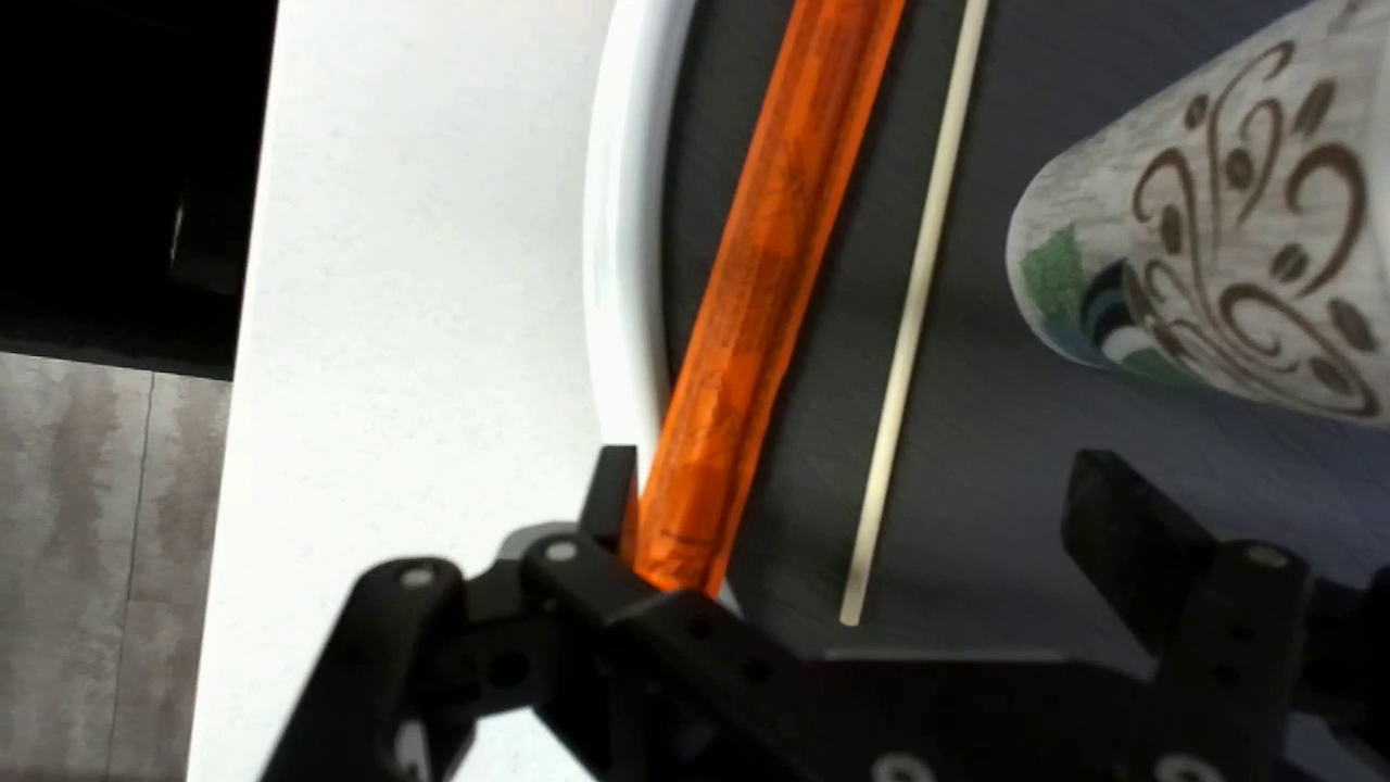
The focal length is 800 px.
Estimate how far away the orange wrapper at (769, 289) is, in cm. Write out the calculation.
Physical size: about 2.6 cm
Opposite edges: (710, 271), (811, 303)
Size in pixels = sqrt((811 - 710)^2 + (303 - 271)^2) = 106 px
Distance = focal length * physical size / size in pixels = 800 * 2.6 / 106 = 19.6 cm
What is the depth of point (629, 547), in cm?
14.0
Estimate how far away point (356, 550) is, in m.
0.213
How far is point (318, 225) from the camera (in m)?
0.207
